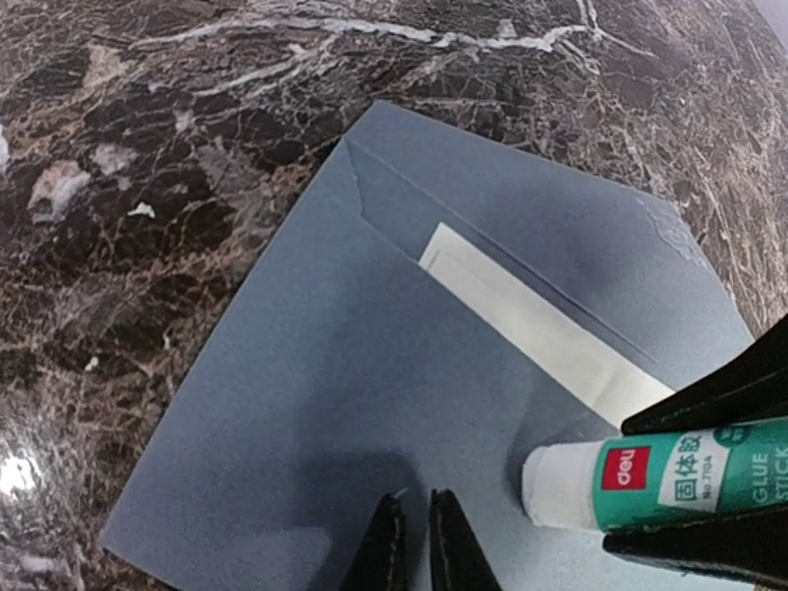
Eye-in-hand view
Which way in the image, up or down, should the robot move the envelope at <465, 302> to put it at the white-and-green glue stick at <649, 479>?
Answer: down
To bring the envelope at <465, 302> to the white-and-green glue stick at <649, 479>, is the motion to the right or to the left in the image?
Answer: right
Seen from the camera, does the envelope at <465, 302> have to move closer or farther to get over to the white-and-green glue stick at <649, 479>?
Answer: closer
